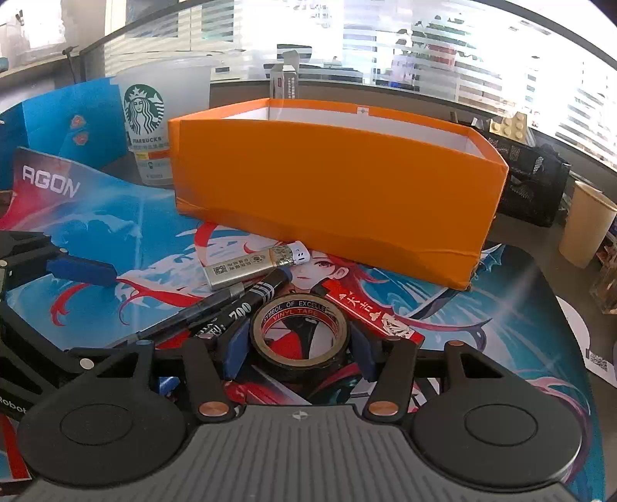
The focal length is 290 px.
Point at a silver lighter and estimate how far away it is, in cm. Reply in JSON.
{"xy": [255, 265], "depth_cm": 20.8}
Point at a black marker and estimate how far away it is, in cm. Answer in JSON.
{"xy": [247, 305], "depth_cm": 15.4}
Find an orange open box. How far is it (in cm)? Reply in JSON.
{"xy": [328, 201], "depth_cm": 20.5}
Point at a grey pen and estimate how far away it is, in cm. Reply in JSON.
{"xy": [193, 313], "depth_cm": 16.8}
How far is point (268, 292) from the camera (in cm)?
17.6
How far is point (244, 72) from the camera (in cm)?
48.0
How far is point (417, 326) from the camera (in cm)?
17.3
